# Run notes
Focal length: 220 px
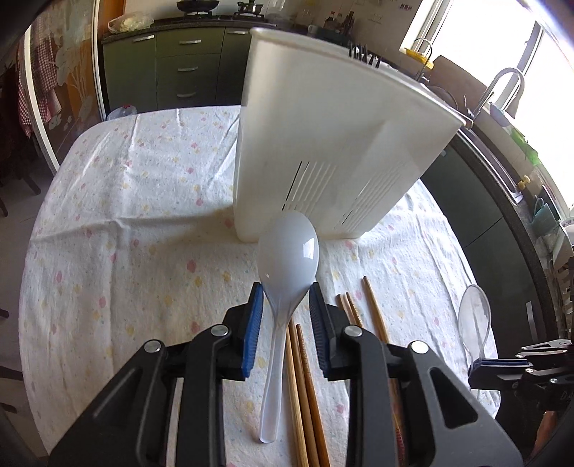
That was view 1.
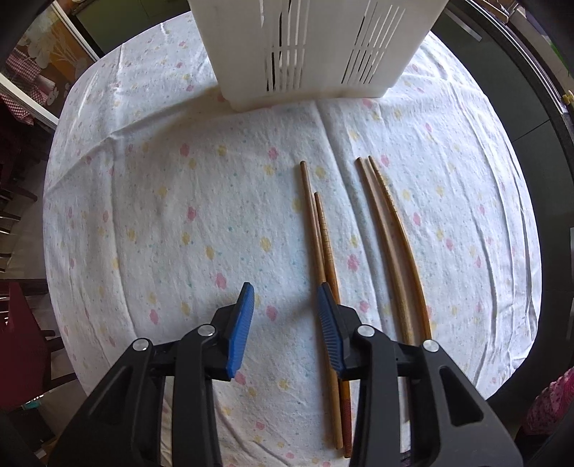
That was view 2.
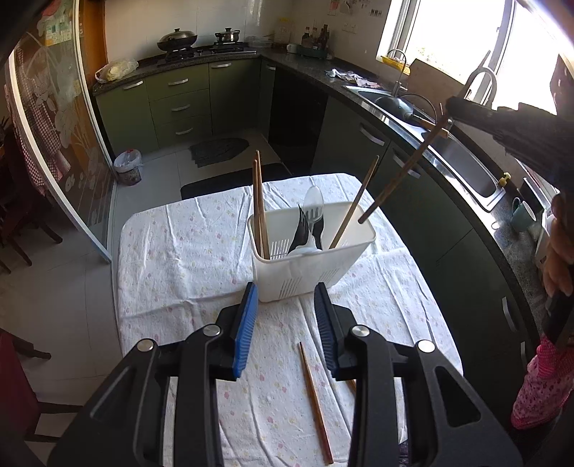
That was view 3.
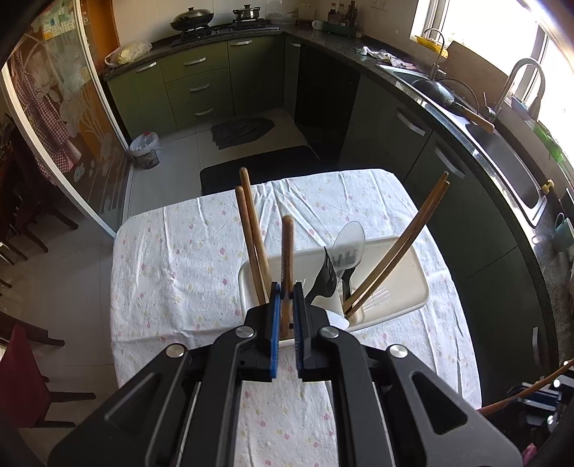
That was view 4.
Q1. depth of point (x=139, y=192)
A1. approximately 129.0 centimeters

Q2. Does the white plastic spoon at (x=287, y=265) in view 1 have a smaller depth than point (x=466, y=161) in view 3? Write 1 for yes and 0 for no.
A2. 1

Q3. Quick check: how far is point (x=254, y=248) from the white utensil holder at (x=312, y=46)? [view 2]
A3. approximately 12.8 centimeters

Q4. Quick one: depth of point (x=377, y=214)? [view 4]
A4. approximately 37.3 centimeters

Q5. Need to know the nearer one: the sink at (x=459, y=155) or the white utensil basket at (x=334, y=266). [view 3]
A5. the white utensil basket

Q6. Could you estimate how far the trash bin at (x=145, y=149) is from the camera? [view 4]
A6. approximately 125.6 centimeters

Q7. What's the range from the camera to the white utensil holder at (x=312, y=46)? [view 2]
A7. approximately 9.0 centimeters

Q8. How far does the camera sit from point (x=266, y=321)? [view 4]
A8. approximately 9.0 centimeters

